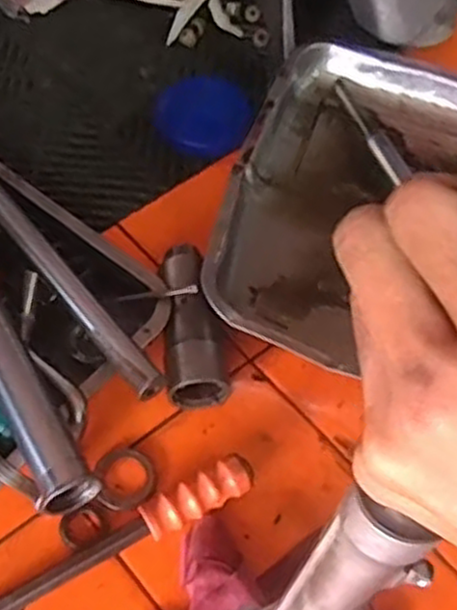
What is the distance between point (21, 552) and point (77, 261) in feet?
0.84

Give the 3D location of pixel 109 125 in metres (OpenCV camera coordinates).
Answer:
(-0.130, -0.191, 0.815)

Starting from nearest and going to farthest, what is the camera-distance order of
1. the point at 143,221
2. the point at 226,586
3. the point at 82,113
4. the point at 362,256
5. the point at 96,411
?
the point at 362,256 → the point at 226,586 → the point at 96,411 → the point at 143,221 → the point at 82,113

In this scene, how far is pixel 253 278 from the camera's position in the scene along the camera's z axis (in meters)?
0.68

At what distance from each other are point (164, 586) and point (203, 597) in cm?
4.5

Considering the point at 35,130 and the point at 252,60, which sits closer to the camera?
the point at 35,130

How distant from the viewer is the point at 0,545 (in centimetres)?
55.5

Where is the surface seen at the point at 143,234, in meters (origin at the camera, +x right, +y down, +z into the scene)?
(-0.085, -0.068, 0.738)

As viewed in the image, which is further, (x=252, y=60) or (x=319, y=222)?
(x=252, y=60)

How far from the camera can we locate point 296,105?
81.4 centimetres

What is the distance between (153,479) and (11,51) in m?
0.54

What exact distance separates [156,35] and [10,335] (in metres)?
0.46

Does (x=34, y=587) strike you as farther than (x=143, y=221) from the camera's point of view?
No

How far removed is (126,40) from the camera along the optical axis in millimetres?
880

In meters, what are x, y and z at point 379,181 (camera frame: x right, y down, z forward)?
(0.153, -0.124, 0.799)

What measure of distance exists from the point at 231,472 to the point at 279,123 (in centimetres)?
38.1

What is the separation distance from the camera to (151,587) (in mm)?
547

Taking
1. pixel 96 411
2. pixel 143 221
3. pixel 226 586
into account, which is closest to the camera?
pixel 226 586

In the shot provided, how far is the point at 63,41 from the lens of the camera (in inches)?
34.55

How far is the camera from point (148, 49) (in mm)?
879

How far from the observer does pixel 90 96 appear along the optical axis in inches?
32.90

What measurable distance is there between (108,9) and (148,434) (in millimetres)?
532

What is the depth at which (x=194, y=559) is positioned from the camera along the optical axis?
0.54 m
